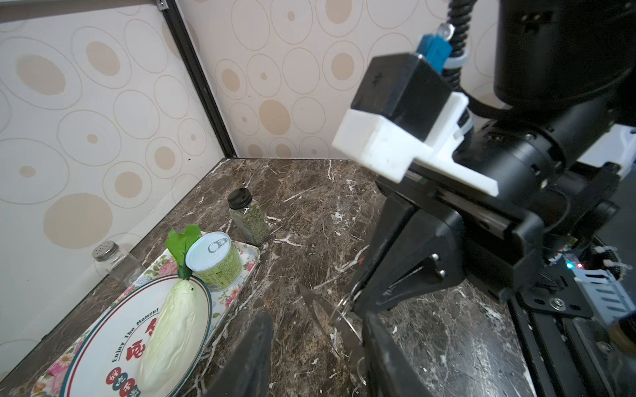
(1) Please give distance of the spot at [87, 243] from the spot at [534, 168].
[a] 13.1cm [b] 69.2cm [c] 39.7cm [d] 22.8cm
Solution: b
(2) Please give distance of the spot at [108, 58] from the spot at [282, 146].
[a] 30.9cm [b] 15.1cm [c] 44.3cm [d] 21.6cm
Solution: c
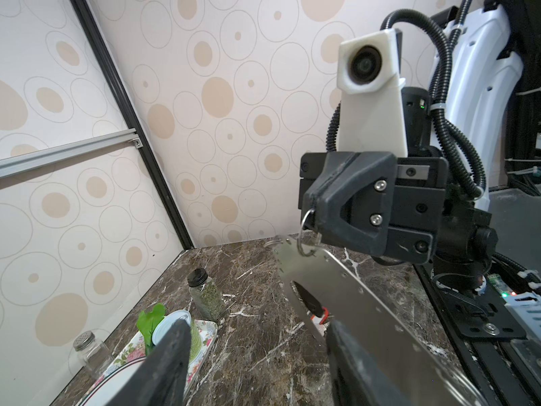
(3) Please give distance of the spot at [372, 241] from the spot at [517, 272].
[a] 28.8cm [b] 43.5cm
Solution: b
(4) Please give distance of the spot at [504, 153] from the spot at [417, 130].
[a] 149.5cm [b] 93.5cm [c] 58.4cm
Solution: c
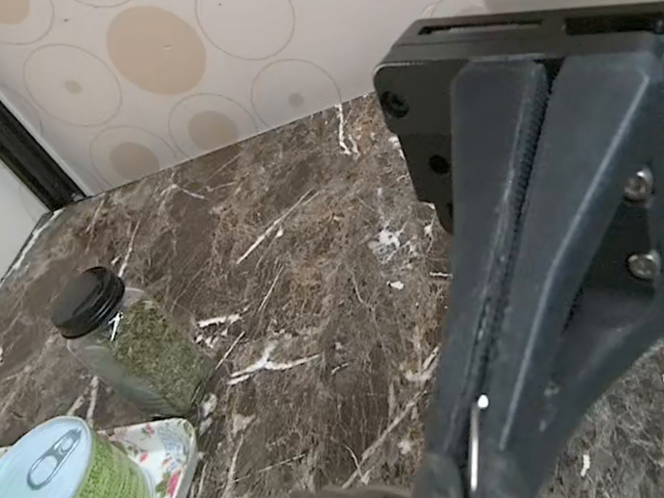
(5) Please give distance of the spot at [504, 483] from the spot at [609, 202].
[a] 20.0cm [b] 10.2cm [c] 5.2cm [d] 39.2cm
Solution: c
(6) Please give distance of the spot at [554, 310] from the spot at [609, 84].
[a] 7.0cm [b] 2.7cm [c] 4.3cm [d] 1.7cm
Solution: c
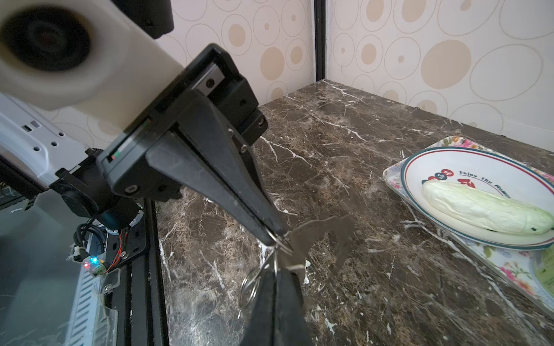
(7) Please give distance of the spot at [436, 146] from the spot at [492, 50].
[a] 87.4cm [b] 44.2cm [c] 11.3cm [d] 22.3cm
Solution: d
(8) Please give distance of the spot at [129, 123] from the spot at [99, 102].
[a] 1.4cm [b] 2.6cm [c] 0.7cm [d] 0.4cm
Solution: b
